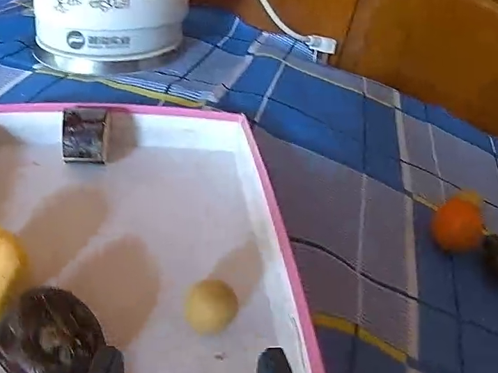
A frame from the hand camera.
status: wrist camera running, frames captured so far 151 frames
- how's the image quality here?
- it's a bit soft and blurry, but bright enough to make things out.
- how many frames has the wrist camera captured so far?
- 151 frames
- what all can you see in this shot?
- a white tray with a pink rim, a small tan round thing, a dark round thing, a dark block, part of something yellow, an orange round fruit, a white container with a metal base, a white cable and a blue checked cloth.
- Give me the width of the small tan round fruit near (211,305), please.
- About 0.024 meters.
- Quick one: the dark round fruit near (47,339) or the pink-rimmed tray near (203,213), which is farther out from the camera?
- The pink-rimmed tray.
- In this image, which is closer: the blue checked cloth near (387,151) or the thing near (86,135)?
- The thing near (86,135).
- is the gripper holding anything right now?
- no, the dark gripper tips at the bottom edge don't seem to be holding anything.
